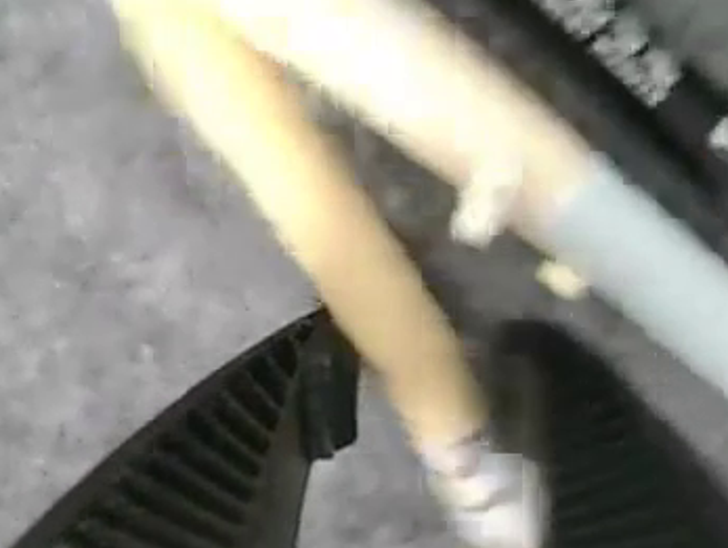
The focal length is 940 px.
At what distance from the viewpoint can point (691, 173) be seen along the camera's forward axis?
10.0cm

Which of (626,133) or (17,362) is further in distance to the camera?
(17,362)

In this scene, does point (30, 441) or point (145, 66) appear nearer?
point (145, 66)

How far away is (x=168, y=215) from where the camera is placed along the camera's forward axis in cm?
11.7

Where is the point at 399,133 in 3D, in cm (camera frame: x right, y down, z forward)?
(0.4, -1.5, 10.0)

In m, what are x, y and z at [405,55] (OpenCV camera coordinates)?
(0.004, -0.022, 0.095)

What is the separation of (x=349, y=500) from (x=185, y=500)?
4.3 centimetres

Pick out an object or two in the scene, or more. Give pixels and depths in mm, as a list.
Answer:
- thin cream pencil (273, 143): 105 mm

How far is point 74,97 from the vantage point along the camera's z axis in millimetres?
111

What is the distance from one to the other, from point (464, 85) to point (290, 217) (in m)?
0.026

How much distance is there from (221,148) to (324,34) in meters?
0.019

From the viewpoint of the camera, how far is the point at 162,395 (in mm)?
132

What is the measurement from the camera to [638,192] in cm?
10.5

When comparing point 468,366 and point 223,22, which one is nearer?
point 223,22

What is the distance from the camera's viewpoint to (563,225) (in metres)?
0.102

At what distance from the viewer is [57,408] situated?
13.5 cm

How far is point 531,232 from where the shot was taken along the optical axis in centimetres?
10.5

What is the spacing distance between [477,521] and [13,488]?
67mm
